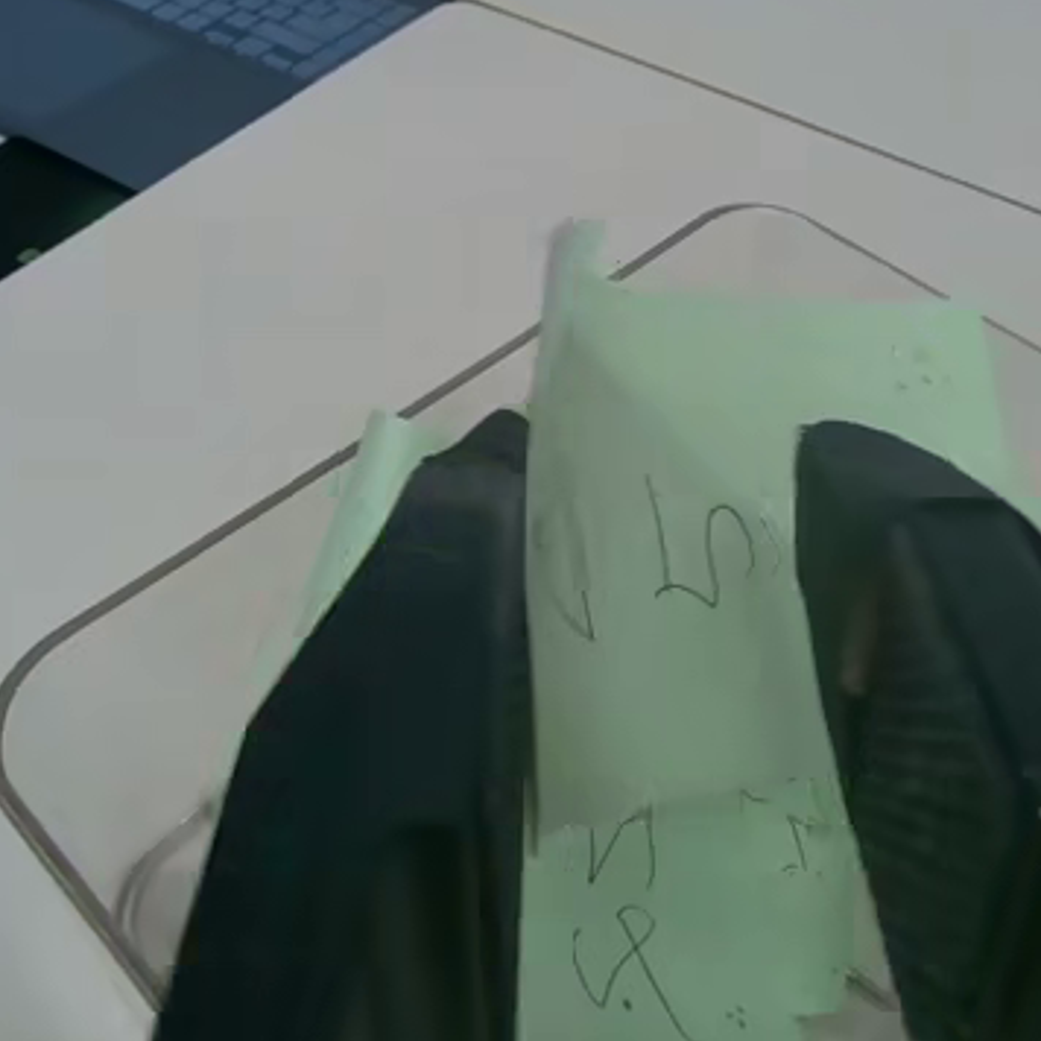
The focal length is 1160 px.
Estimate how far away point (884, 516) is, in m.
0.076
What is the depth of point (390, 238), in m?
0.321
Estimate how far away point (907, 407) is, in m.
0.114
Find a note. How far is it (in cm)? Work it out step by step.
Pixel: (674, 402)
Endpoints: (765, 786), (774, 301)
Apparent size = √((774 − 765)² + (786 − 301)²) = 485 px
True size ≈ 4.6 cm
Distance = focal length × true size ÷ apparent size = 1160 × 4.6 ÷ 485 = 11.0 cm
